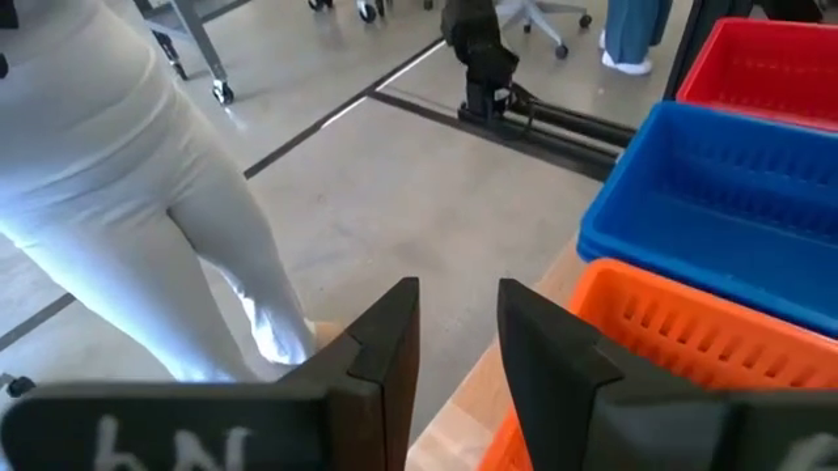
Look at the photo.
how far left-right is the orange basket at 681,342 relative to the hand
Close to 8.8 cm right.

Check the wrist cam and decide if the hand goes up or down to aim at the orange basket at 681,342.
Shift down.

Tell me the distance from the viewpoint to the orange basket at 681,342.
Looks like 15.6 cm.

